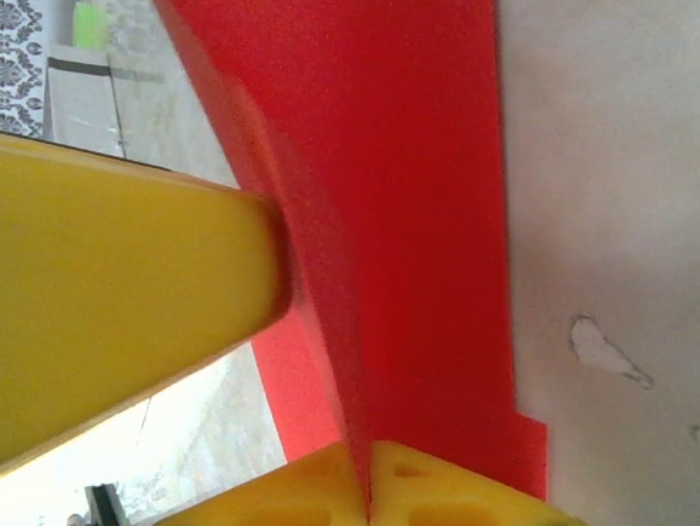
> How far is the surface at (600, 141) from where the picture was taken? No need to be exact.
0.07 meters
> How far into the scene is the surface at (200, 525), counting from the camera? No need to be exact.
0.07 meters
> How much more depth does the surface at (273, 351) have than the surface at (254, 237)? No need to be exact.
0.09 meters
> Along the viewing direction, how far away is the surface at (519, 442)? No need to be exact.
0.08 meters
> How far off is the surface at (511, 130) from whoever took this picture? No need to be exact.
0.08 meters
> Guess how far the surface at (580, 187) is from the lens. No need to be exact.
0.07 meters
